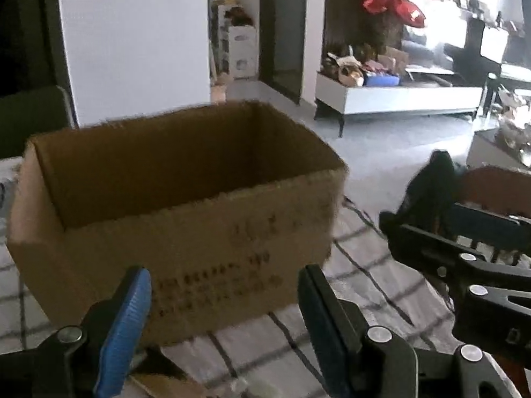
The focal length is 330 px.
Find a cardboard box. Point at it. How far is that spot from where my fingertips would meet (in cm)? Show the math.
Where the fingertips would meet: pixel (223, 273), depth ≈ 13.1 cm
Cardboard box: pixel (223, 199), depth ≈ 18.8 cm
Ahead = object depth − fingertip depth = 18.8 − 13.1 = 5.7 cm
Right of the fingertips ≈ 0.0 cm
Down from the fingertips ≈ -2.8 cm
Total distance = √(ahead² + right² + down²) = √(5.7² + 0.0² + (-2.8)²) = 6.4 cm
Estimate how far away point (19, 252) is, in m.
0.16
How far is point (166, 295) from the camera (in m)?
0.22
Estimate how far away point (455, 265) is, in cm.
10.5
